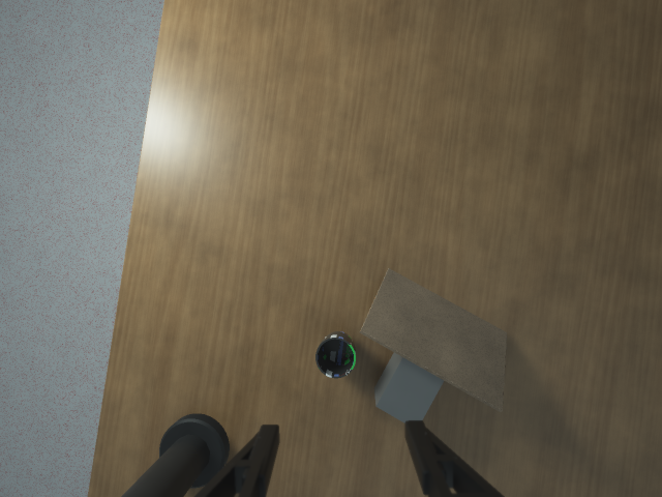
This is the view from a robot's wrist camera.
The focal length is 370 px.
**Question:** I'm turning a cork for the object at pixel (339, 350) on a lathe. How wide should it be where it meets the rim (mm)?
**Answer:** Approx. 44 millimetres

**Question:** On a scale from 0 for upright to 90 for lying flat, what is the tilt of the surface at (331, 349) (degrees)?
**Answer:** Approx. 90 degrees

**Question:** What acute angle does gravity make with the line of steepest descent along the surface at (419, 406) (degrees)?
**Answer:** Approx. 90 degrees

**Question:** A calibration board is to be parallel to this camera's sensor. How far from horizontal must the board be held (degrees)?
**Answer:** Approx. 5 degrees

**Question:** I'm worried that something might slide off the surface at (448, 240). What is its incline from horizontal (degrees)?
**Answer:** Approx. 0 degrees

